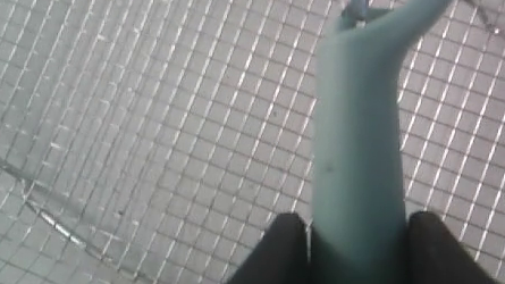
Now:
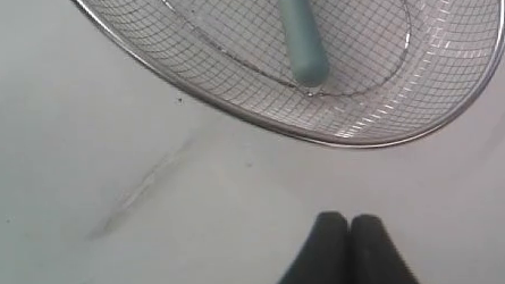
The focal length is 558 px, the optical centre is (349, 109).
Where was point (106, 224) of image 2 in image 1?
out of view
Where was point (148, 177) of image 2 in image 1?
out of view
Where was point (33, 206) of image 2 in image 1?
out of view
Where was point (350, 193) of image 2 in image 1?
out of view
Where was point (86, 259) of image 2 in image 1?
out of view
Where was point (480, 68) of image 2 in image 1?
out of view
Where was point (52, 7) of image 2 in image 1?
out of view
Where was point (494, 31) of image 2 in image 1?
out of view
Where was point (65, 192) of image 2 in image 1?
out of view
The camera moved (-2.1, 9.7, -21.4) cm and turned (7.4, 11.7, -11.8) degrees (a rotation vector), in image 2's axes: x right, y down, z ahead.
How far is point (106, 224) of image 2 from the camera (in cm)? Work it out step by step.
In image 1: out of view, so can't triangulate
Estimated depth: about 33.6 cm
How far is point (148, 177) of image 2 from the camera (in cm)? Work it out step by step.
In image 1: out of view, so can't triangulate
Estimated depth: about 34.6 cm
